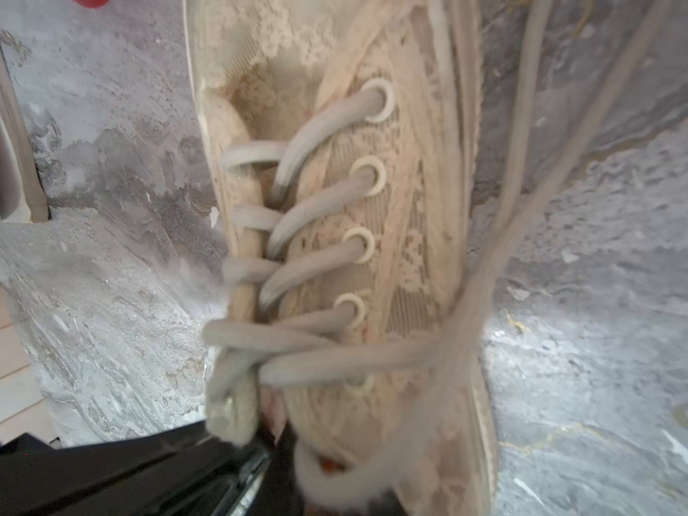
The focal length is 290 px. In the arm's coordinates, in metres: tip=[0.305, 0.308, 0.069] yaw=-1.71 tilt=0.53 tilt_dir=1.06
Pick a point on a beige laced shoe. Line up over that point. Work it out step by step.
Beige laced shoe: pixel (395, 61)
Spot straight below the gripper: (382, 334)
Error right in the picture ~ 0.010 m
Error up in the picture ~ 0.100 m
Picture right, in the arm's axes = (cos(yaw), sin(yaw)) = (cos(-1.71), sin(-1.71)) = (-0.139, -0.990)
Picture up, in the arm's axes = (-sin(yaw), cos(yaw)) = (0.990, -0.139)
Move = error right * picture right + error up * picture up = 0.010 * (-0.139, -0.990) + 0.100 * (0.990, -0.139) = (0.098, -0.024) m
Goal = tip + move = (0.305, 0.308) + (0.098, -0.024) = (0.403, 0.284) m
Length of the move = sqrt(0.098**2 + (-0.024)**2) = 0.101 m
Lined up before the move (within 0.02 m)? 0.101 >= 0.02, so no
